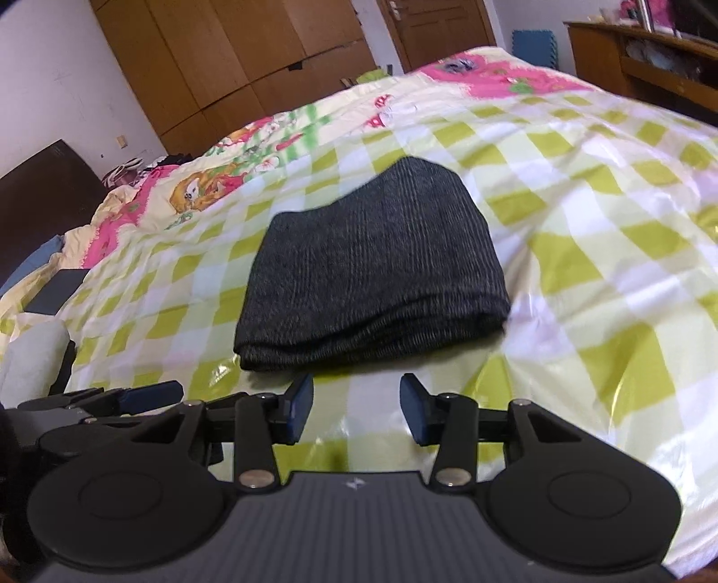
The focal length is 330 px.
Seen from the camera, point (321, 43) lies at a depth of 67.4 inches.
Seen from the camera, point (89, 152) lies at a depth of 52.4 inches.
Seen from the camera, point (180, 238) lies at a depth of 24.1 inches.
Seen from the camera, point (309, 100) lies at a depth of 77.9 inches.
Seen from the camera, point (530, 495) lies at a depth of 1.9 inches.
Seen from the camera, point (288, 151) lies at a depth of 26.9 inches.
